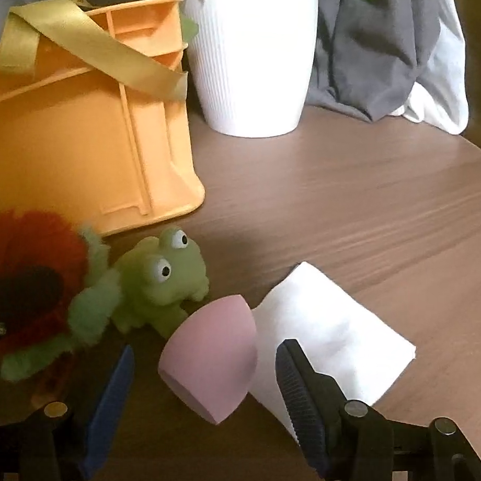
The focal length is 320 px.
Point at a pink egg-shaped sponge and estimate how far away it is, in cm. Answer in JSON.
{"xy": [209, 372], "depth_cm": 11.3}
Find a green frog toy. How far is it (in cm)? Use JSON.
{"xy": [162, 278], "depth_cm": 13.4}
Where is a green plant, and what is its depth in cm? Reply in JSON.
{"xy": [251, 64], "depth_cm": 24.2}
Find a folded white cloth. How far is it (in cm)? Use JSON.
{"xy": [330, 335], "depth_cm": 14.2}
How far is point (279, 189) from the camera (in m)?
0.238
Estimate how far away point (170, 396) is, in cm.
13.6
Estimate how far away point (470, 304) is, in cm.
14.8
